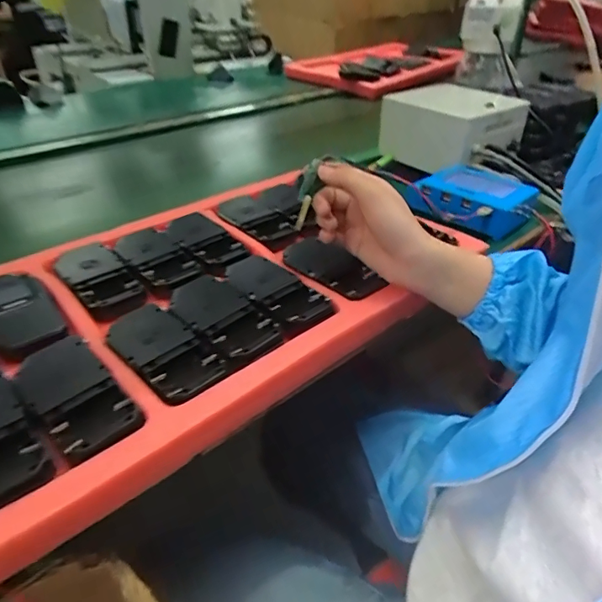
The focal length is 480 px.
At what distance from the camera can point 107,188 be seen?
0.713 metres

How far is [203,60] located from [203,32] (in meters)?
0.179

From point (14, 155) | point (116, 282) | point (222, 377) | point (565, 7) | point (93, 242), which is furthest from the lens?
point (565, 7)

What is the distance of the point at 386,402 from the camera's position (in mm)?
831

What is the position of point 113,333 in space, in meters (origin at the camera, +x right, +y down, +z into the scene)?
(-0.153, 0.026, 0.390)

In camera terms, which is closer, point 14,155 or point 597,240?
point 597,240

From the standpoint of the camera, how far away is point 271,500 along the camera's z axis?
621 millimetres

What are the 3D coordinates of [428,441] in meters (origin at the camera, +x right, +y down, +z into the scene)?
(0.146, 0.162, 0.551)

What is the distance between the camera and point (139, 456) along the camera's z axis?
30.1cm

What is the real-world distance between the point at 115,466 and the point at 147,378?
75mm

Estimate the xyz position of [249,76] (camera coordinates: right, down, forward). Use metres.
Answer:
(-0.144, -0.628, 1.339)

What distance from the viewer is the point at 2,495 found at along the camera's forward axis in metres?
0.274

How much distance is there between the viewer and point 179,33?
4.374 feet

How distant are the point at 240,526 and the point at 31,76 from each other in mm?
1485

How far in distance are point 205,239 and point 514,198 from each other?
14.92 inches

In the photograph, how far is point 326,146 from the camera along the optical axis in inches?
40.09

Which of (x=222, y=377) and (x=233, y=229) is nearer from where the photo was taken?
(x=222, y=377)

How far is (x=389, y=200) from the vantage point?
0.437 meters

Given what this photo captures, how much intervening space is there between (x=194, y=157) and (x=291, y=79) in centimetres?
51.1

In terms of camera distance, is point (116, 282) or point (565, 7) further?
point (565, 7)

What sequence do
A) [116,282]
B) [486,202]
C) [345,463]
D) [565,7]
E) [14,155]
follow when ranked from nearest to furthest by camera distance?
[116,282]
[486,202]
[345,463]
[14,155]
[565,7]

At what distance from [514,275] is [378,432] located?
274 millimetres

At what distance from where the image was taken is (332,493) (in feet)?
2.069
